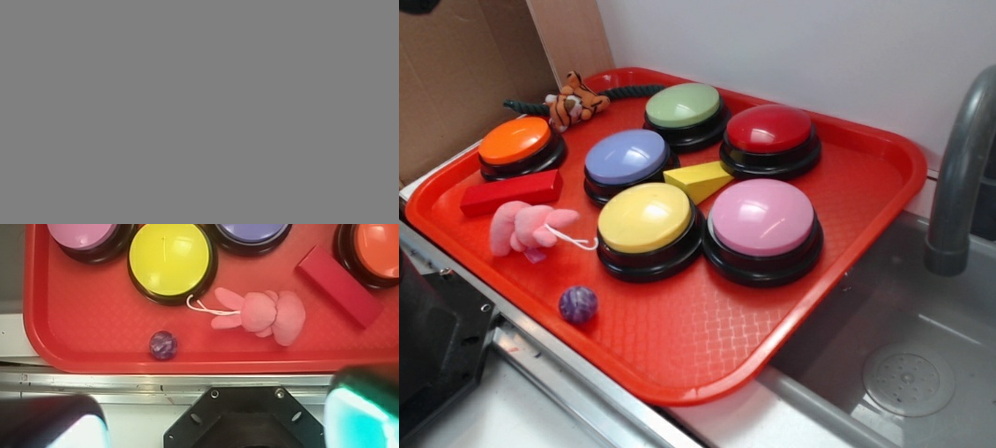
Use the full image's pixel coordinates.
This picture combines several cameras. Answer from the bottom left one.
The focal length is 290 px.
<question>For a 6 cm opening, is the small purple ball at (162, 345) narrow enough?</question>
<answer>Yep</answer>
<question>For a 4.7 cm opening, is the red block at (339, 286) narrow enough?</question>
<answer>Yep</answer>
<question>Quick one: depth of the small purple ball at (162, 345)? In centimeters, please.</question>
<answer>26.6 cm</answer>
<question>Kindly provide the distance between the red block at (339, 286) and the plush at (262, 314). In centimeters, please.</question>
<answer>8.6 cm</answer>
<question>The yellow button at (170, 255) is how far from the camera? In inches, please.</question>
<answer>9.9 in</answer>
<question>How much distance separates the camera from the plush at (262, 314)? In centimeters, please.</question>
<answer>24.9 cm</answer>
